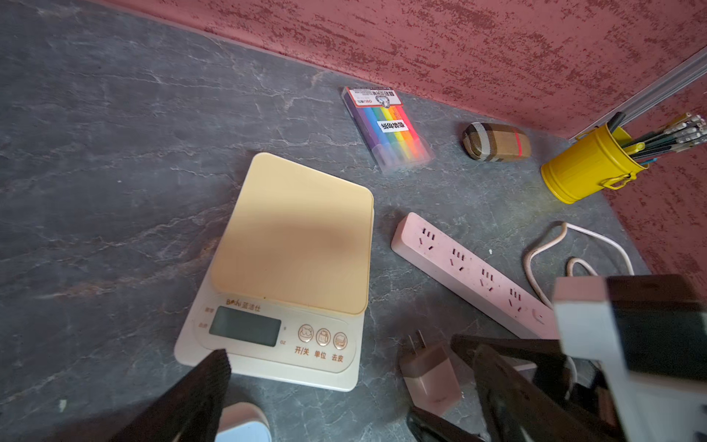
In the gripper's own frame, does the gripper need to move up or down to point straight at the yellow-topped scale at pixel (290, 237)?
Shift down.
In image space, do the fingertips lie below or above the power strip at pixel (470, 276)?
The fingertips appear below the power strip at pixel (470, 276) in the image.
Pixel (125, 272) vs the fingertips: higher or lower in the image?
In the image, pixel (125, 272) appears higher than the fingertips.
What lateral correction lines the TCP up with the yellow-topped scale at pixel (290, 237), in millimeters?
I'd say 51 mm to the left.
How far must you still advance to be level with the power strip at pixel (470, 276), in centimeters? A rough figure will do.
16 cm in the pointing direction.
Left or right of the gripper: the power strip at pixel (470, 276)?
Right, no doubt.
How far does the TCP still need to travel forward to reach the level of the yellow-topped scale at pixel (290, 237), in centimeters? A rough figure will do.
12 cm.
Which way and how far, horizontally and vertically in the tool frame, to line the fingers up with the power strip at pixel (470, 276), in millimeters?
The gripper should go 136 mm to the right and 93 mm down.
